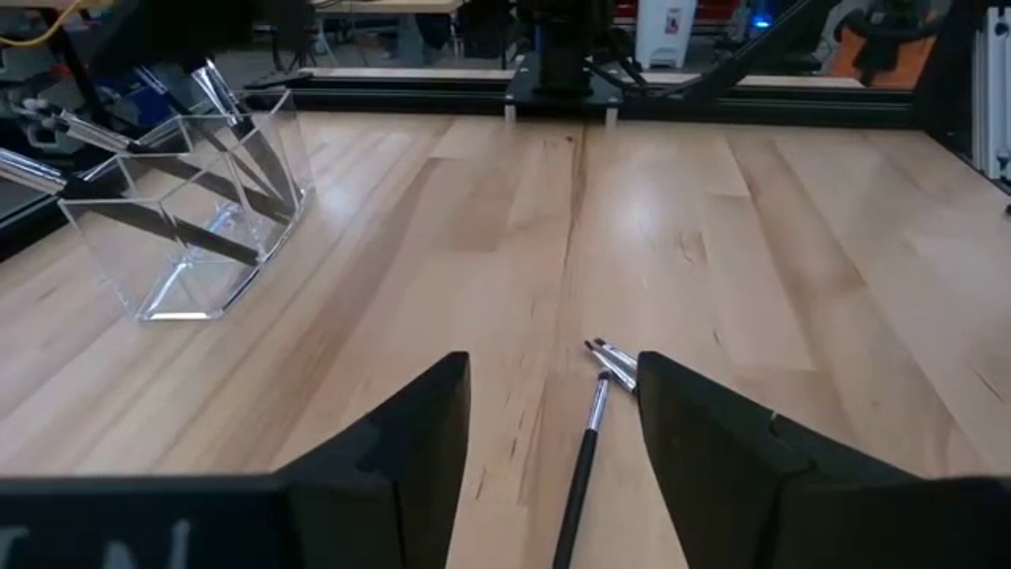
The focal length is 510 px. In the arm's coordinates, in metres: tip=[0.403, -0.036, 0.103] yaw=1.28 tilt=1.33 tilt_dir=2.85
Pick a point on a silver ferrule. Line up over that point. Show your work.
Silver ferrule: pixel (48, 176)
Spot straight below the gripper: below the image
Offset right in the image: about -0.245 m
Offset up in the image: about 0.166 m
Image right, in the arm's axes = (cos(yaw), sin(yaw)) = (cos(1.28), sin(1.28)) = (0.287, 0.958)
Image up, in the arm's axes = (-sin(yaw), cos(yaw)) = (-0.958, 0.287)
Move = offset right * image right + offset up * image up = -0.245 * (0.287, 0.958) + 0.166 * (-0.958, 0.287) = (-0.229, -0.187) m
Goal = tip + move = (0.403, -0.036) + (-0.229, -0.187) = (0.174, -0.223) m
Distance to move = sqrt((-0.229)^2 + (-0.187)^2) = 0.296 m
Lined up before the move (within 0.02 m)? 0.296 >= 0.02, so no
